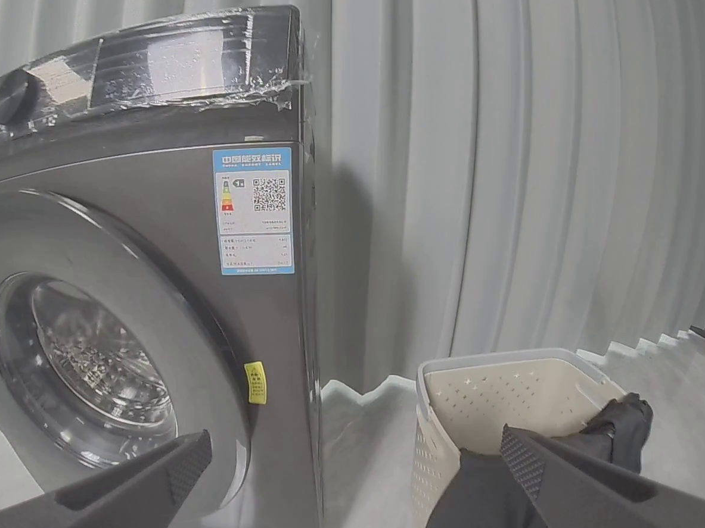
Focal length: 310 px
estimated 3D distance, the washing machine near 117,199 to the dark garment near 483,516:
0.592 metres
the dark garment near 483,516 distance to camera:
0.358 metres
